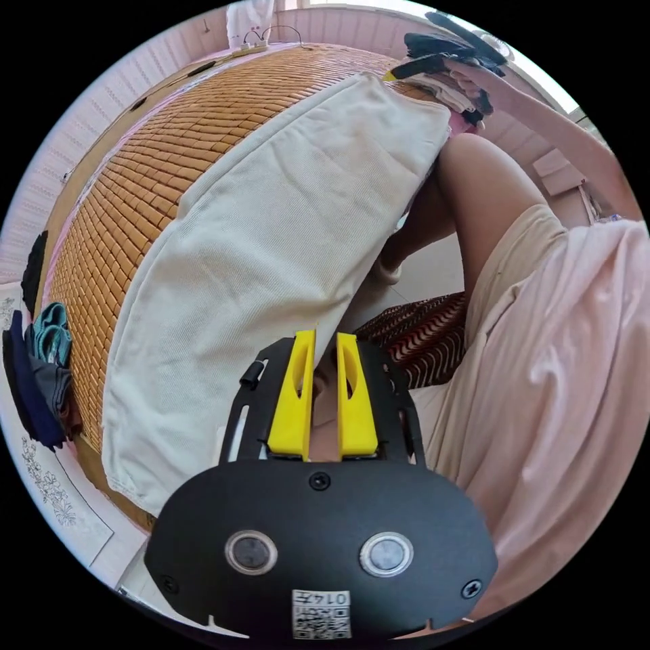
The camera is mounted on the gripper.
Input: Say which is more distant from the camera: pixel column 402, row 302 or pixel column 392, row 395.
Output: pixel column 402, row 302
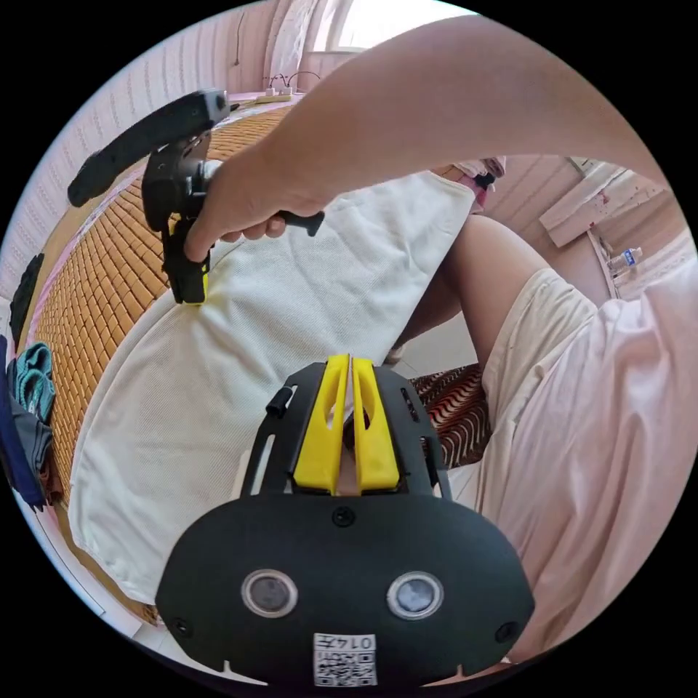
Input: Say which is more distant from the camera: pixel column 491, row 327 or pixel column 210, row 279.
Output: pixel column 491, row 327
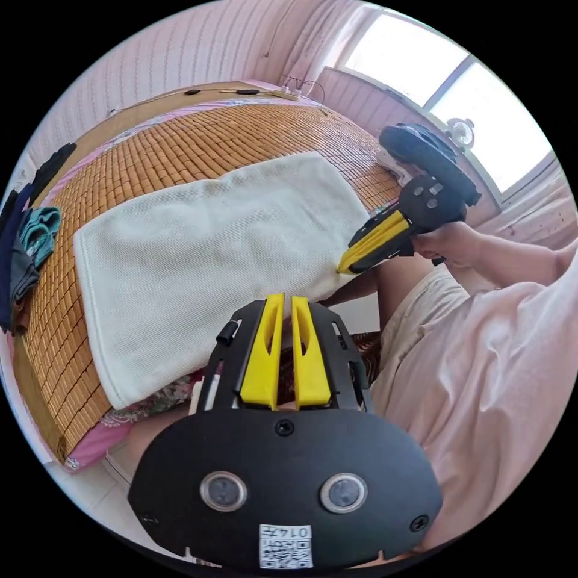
Input: Say which is more distant from the camera: pixel column 386, row 270 or pixel column 313, row 368.
Output: pixel column 386, row 270
